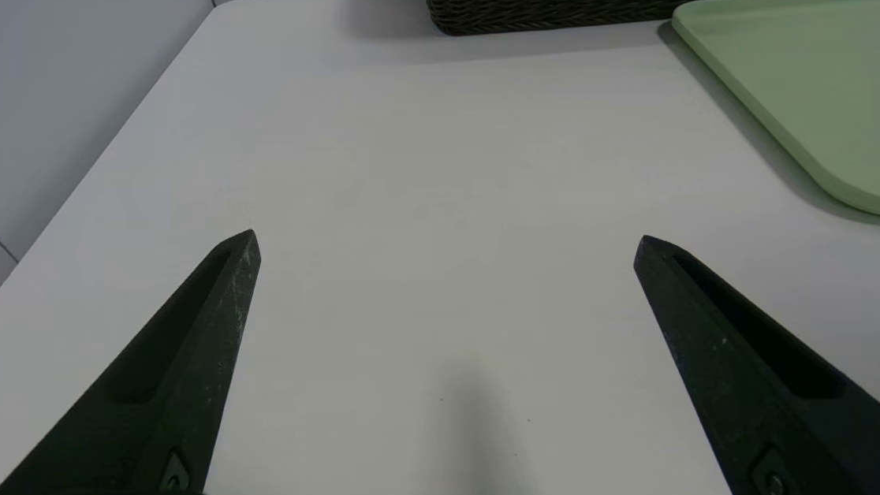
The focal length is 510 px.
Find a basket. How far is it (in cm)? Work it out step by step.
Location: (479, 5)
Opposite edges: (428, 6), (677, 6)
Span in the image = 677 - 428 = 249 px
Actual span ≈ 20.6 cm
Distance = focal length * actual span / span in the image = 510 * 20.6 / 249 = 42.2 cm
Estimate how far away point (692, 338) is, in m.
0.099
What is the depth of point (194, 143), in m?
0.349
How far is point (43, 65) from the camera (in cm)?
32.3
